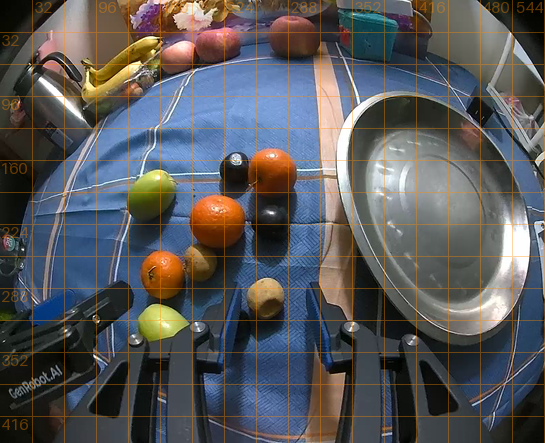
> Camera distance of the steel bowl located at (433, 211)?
14.0 cm
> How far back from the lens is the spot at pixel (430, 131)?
15.8 cm
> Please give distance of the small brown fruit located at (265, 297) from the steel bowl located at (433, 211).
15.6 cm
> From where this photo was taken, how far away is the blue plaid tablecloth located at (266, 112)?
18.8 cm
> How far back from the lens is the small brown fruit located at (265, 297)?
12.2 cm
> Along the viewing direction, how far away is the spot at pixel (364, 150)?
15.1 cm
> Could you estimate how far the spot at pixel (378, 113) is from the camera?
14.9 cm
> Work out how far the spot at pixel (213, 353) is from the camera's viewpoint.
6.8 cm
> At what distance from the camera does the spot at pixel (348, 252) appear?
14.1 cm
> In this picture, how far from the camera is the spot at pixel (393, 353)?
6.3 cm
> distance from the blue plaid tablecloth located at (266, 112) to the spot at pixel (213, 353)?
20.9 cm
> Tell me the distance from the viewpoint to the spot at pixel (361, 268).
13.7 cm
